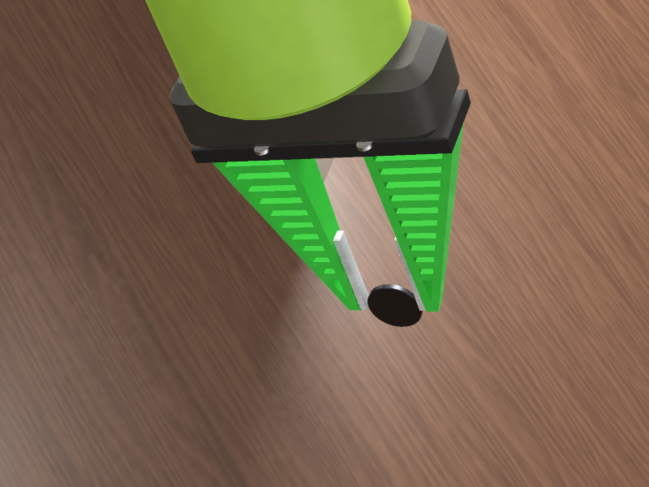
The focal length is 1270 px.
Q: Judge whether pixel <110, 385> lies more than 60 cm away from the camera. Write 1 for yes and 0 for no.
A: 1
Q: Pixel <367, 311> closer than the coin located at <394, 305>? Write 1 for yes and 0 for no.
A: 0
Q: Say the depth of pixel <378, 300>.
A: 43.6 cm
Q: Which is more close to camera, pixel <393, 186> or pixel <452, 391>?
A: pixel <393, 186>
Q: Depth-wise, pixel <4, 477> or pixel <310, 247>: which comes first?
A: pixel <310, 247>
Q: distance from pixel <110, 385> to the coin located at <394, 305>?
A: 92.4 cm
